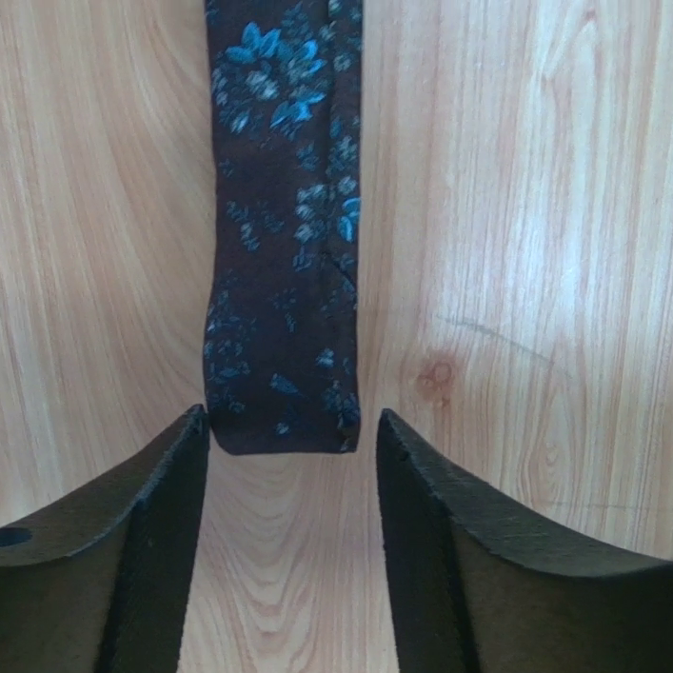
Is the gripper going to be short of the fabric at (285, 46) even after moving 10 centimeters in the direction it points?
no

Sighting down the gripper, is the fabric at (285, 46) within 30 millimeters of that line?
no

